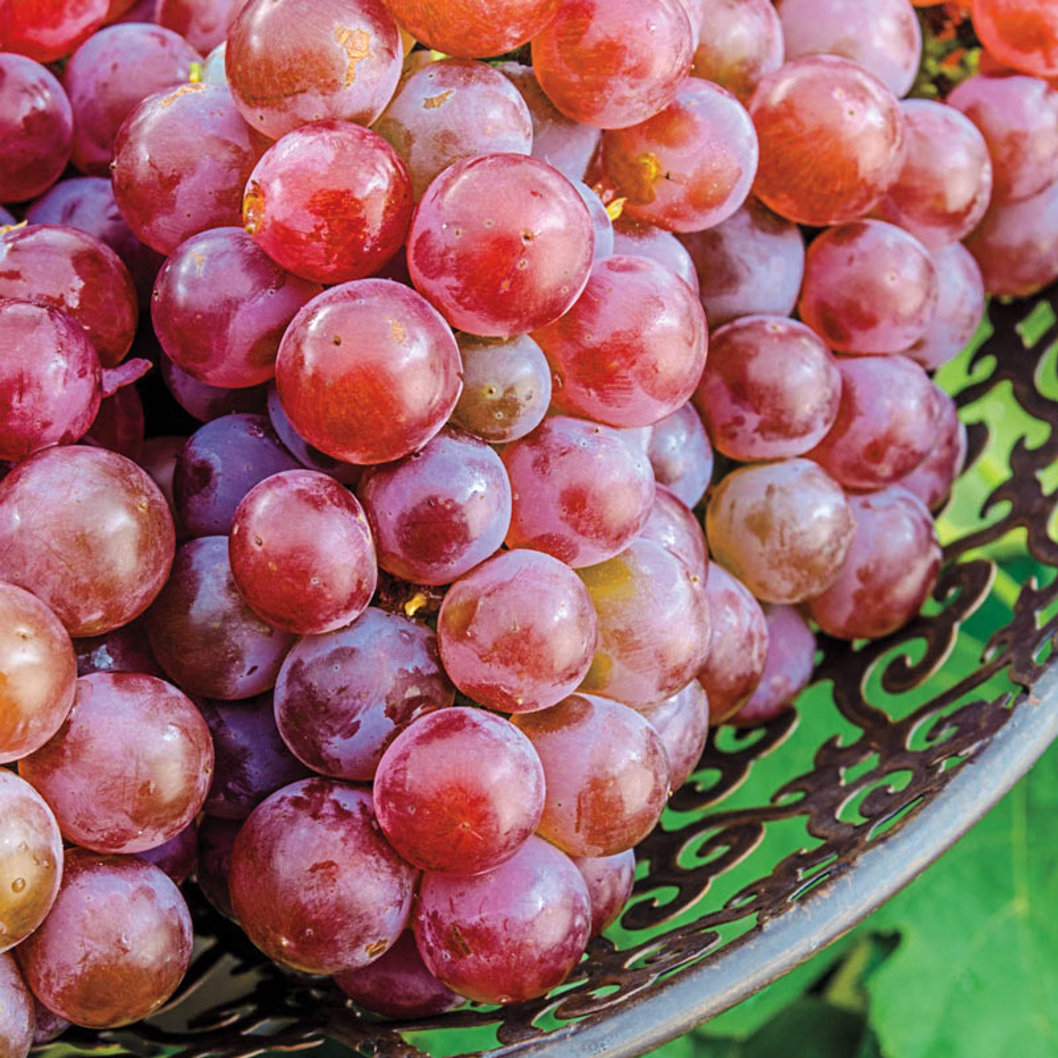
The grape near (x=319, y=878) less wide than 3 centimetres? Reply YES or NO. YES
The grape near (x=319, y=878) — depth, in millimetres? Depth: 182 millimetres.
